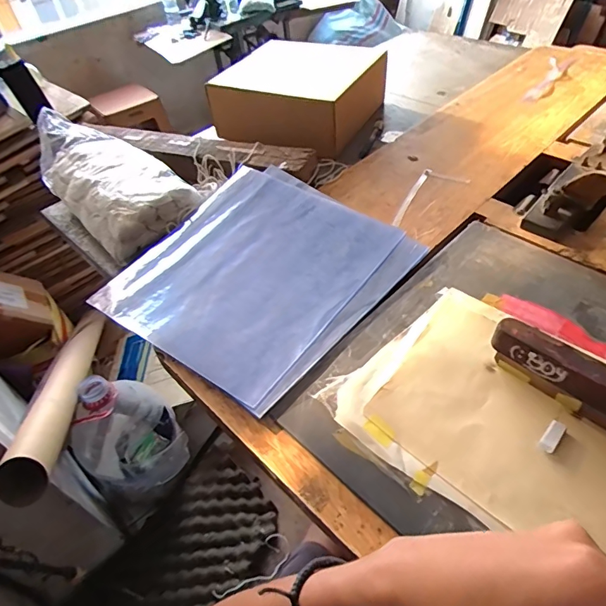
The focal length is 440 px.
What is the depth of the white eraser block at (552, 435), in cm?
38.0
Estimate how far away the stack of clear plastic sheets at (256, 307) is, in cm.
55.8
